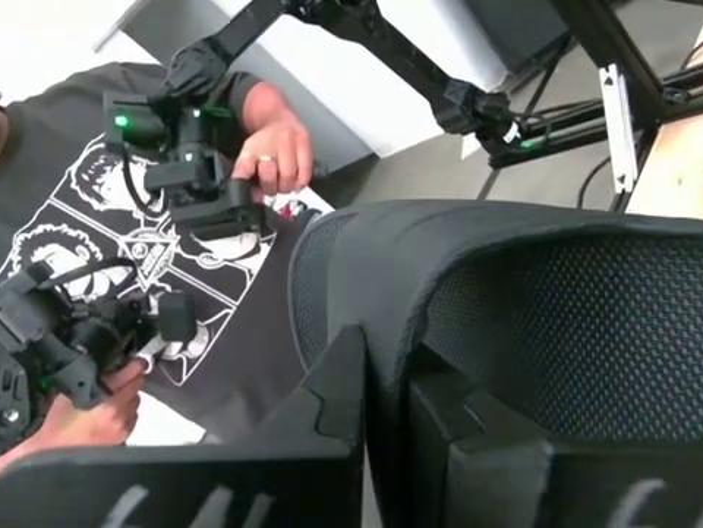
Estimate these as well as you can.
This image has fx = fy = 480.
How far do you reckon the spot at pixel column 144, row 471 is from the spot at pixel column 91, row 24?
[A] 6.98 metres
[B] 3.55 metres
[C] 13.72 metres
[B]
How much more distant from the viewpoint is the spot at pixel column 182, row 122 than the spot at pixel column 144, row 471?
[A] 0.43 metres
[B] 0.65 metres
[A]
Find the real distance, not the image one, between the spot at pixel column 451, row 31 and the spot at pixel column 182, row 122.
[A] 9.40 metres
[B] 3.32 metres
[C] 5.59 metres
[B]
